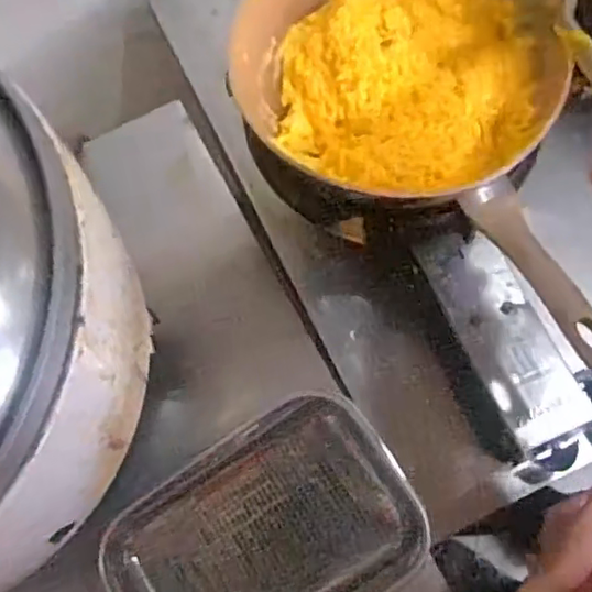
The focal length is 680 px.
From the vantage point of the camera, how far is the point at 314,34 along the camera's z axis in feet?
2.215

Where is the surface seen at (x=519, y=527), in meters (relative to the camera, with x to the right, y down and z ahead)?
(0.212, 0.219, 0.622)

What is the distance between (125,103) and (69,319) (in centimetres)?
65.4

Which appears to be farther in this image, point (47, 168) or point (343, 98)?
point (343, 98)

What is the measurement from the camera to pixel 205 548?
68.1 centimetres

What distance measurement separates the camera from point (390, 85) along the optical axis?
65.0 cm

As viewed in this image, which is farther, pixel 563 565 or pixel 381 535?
pixel 381 535

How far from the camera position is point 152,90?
3.364 feet

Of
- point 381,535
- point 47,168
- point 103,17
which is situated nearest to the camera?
point 47,168

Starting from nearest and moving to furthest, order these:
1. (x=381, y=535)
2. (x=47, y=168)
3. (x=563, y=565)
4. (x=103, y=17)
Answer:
1. (x=47, y=168)
2. (x=563, y=565)
3. (x=381, y=535)
4. (x=103, y=17)

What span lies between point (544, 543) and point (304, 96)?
0.482 meters

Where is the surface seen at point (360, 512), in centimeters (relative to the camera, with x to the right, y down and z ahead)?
(6.5, 21.8, 67.4)

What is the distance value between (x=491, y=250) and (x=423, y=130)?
5.05 inches

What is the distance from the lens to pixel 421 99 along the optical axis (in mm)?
646

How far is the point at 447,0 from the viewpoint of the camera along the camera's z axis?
0.685 metres

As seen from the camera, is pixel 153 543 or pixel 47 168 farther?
pixel 153 543

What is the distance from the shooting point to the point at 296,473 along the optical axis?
0.696m

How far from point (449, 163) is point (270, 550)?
0.418 metres

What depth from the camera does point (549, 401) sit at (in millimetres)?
633

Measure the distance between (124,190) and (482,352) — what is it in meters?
0.458

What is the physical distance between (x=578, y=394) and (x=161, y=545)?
17.06 inches

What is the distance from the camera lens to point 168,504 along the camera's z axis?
2.254ft

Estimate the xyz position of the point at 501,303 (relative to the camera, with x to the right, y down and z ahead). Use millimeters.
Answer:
(196, 7, 642)
